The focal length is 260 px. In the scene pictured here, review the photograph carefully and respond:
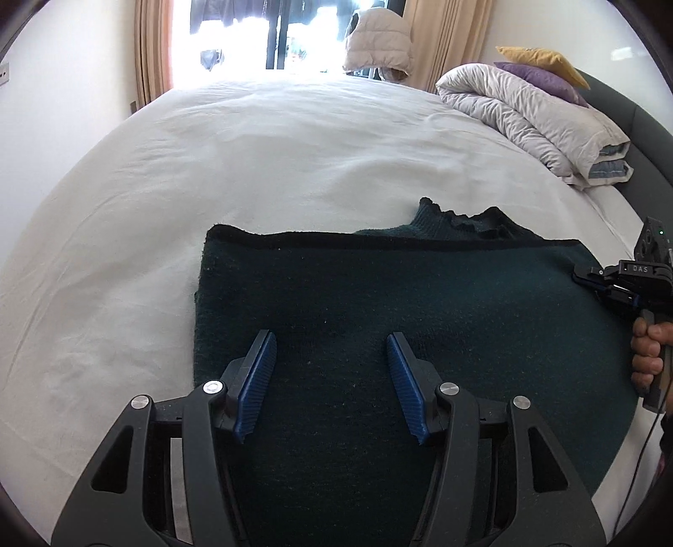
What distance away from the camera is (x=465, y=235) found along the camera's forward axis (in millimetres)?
206

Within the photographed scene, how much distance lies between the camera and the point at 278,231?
179 millimetres

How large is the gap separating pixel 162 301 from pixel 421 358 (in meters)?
0.146

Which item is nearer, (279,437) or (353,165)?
(279,437)

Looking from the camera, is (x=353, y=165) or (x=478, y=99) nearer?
(x=353, y=165)

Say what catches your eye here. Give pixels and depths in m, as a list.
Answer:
- half-folded dark green knitted sweater [400,303]: 0.141 m
- white-sheeted bed [252,168]: 0.238 m

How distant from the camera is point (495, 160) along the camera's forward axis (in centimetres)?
42.9

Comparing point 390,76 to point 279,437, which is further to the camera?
point 390,76

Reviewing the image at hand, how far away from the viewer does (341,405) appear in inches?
3.96

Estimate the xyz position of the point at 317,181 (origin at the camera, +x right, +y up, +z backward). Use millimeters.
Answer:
(-11, 82, -234)

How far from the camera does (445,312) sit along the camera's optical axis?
141 millimetres

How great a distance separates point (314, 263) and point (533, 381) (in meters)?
0.158

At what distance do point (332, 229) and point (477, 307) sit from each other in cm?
11.5

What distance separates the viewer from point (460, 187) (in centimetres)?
28.5

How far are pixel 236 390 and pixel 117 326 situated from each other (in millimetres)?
98

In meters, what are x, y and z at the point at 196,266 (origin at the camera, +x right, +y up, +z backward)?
(-0.083, 0.002, -0.149)

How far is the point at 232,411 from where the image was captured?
0.068m

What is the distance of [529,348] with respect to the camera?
0.425 feet
